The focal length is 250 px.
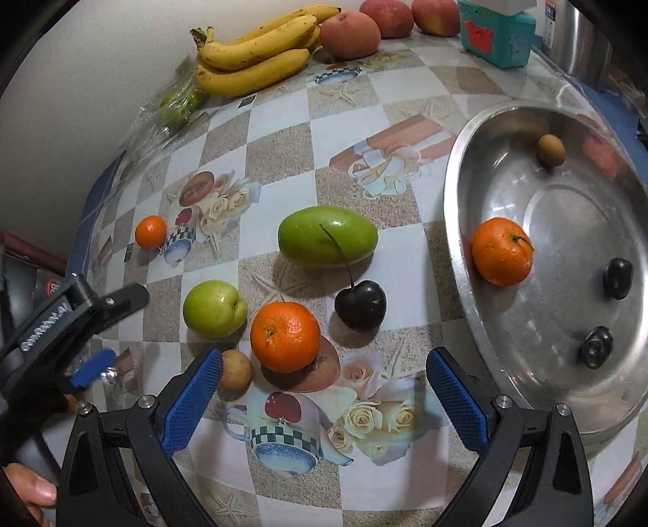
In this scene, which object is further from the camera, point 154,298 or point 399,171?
point 154,298

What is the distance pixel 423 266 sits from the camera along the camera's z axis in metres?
0.14

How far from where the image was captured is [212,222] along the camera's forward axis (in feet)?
0.65

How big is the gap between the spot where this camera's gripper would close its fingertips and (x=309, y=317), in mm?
18

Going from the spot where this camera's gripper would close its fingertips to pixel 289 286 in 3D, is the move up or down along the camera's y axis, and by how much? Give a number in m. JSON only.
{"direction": "up", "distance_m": 0.031}

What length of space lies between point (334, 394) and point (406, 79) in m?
0.27

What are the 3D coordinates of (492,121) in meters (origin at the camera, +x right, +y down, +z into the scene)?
(0.111, -0.102, 0.109)

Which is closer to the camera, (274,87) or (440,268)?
(440,268)

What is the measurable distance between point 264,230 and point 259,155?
8.1 centimetres

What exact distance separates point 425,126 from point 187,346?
25.8cm

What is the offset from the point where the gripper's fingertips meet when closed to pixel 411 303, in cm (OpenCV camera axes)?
(4.9, -2.3, 0.3)

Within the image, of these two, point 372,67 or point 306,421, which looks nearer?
point 306,421

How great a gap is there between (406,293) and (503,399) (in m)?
0.08

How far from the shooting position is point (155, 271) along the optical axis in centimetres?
21.4

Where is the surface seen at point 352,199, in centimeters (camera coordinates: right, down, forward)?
(2.0, -5.3, 16.0)

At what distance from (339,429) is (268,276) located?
0.356 ft

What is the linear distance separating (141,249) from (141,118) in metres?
0.32

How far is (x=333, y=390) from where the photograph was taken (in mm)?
134

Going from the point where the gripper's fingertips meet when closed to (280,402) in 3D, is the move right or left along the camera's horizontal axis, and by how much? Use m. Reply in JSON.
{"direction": "left", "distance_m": 0.027}

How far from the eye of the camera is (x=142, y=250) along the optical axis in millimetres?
233

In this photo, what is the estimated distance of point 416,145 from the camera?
0.15 metres

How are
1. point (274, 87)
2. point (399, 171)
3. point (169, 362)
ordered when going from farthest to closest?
1. point (274, 87)
2. point (169, 362)
3. point (399, 171)

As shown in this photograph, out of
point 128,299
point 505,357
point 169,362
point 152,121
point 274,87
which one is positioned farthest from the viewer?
point 152,121

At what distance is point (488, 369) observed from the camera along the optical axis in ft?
0.28

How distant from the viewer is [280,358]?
0.388 feet

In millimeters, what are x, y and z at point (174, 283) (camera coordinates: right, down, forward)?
(-135, 4, 199)

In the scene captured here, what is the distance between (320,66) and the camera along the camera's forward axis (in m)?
0.22
